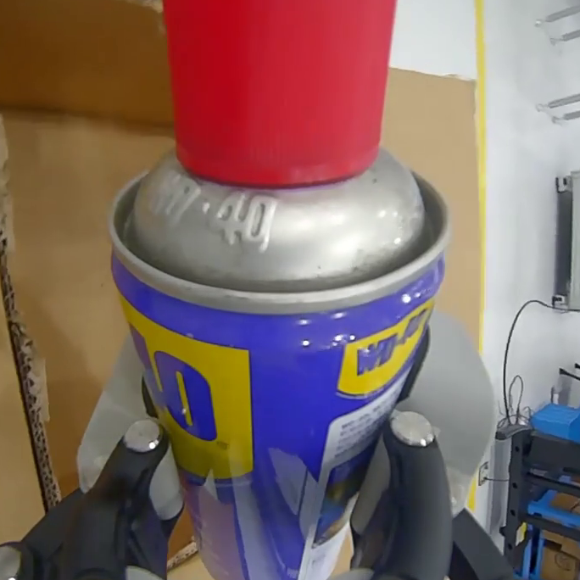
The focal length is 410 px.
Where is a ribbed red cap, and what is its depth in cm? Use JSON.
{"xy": [277, 28], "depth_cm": 5.1}
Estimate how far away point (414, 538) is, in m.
0.07
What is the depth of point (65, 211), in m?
0.30
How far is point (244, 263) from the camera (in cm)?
6.3
